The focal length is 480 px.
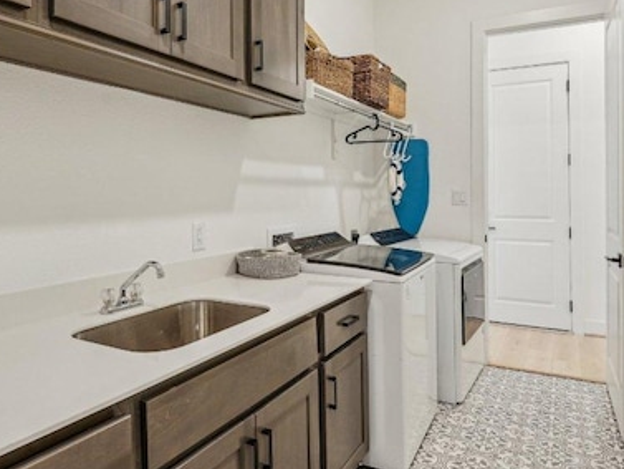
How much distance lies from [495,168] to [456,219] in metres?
1.21

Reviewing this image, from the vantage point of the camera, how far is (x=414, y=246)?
307cm

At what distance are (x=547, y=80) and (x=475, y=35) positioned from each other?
1.15 meters

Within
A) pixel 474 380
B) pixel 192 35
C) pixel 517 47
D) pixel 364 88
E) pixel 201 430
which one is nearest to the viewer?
pixel 201 430

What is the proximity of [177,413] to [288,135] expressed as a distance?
1692mm

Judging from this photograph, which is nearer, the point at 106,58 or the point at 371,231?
the point at 106,58

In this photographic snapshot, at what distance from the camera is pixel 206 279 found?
203cm

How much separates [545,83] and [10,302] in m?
4.09

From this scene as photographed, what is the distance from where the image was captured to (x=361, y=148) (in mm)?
3322

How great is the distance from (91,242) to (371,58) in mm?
1741

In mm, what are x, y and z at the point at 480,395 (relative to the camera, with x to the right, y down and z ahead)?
(1026, 958, 2925)

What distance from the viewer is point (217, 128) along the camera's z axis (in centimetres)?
207

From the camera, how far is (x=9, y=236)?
54.2 inches

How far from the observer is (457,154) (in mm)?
3315

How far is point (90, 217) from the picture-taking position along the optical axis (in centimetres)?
158

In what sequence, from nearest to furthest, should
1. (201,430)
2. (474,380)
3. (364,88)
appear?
(201,430), (364,88), (474,380)

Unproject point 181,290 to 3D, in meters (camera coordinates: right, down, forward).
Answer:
(-0.48, 0.20, 1.85)

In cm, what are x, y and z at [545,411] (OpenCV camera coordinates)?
(131, 98, 269)

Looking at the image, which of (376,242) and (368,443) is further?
(376,242)

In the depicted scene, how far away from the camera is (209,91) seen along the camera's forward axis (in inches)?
67.3

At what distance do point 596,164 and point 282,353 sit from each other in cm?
355

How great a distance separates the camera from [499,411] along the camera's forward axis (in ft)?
8.88

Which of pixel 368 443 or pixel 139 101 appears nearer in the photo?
pixel 139 101
